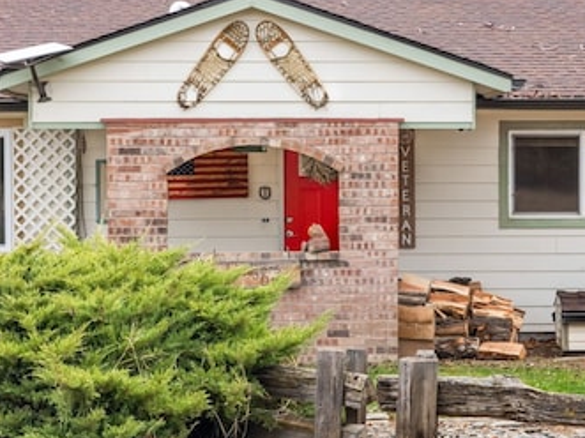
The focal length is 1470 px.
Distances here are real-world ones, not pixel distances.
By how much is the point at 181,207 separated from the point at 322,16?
11.3 feet

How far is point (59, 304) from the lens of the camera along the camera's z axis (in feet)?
29.5

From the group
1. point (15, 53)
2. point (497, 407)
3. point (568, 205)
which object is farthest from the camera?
point (568, 205)

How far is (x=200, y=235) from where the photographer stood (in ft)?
54.2

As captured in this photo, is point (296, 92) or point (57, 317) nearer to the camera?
point (57, 317)

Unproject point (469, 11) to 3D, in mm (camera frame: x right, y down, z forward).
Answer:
(2351, -2766, 19434)

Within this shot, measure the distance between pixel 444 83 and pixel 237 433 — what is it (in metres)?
6.00

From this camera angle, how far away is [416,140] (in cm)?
1627

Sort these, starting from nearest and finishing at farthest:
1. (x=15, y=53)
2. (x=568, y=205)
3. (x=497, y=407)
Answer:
1. (x=497, y=407)
2. (x=15, y=53)
3. (x=568, y=205)

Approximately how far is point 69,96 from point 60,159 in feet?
6.30

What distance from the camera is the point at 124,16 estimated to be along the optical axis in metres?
19.2

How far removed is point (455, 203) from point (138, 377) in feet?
26.9

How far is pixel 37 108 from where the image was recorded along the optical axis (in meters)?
14.2

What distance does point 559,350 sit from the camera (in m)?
15.8

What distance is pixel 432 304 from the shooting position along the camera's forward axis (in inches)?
582

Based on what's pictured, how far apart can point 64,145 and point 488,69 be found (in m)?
4.84

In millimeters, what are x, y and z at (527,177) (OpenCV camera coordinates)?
(2623, -462, 16306)

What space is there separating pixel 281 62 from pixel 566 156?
12.6ft

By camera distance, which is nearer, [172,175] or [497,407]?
[497,407]

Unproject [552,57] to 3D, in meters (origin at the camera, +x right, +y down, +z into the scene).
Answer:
(3.04, -1.89, 17.04)

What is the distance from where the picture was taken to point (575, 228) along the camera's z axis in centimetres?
1623

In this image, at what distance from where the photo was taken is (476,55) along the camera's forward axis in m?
17.2

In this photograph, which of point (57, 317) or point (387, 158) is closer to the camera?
point (57, 317)
